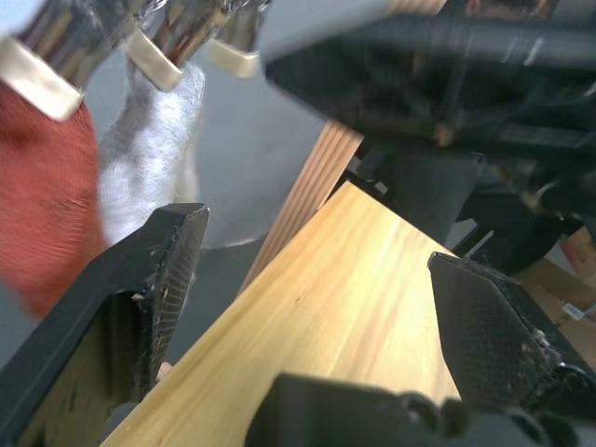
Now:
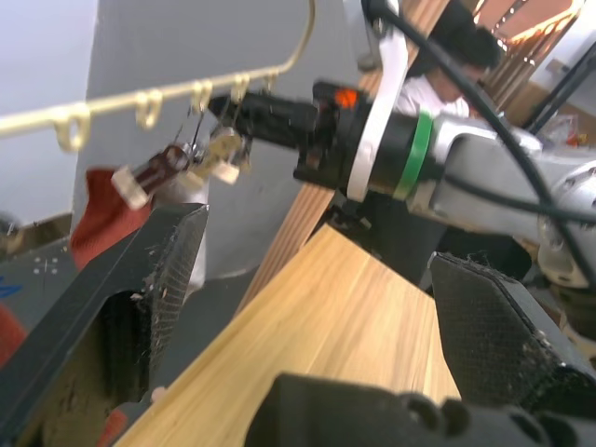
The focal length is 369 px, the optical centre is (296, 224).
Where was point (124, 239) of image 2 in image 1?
on the gripper
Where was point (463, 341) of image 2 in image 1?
on the gripper
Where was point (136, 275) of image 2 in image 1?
on the gripper
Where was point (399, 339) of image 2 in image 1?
hidden
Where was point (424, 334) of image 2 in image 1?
hidden
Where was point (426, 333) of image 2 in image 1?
hidden
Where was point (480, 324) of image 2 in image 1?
on the gripper
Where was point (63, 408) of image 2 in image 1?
on the gripper
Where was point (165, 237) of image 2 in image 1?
on the gripper
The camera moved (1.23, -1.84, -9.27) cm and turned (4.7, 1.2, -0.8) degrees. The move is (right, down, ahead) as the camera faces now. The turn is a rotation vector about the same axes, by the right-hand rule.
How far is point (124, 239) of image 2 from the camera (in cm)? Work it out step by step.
Same point in image 1: it moves with the camera, so can't triangulate
Depth by eye ≈ 7.0 cm
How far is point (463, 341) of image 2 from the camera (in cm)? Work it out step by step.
Same point in image 1: it moves with the camera, so can't triangulate
Depth by eye ≈ 8.5 cm
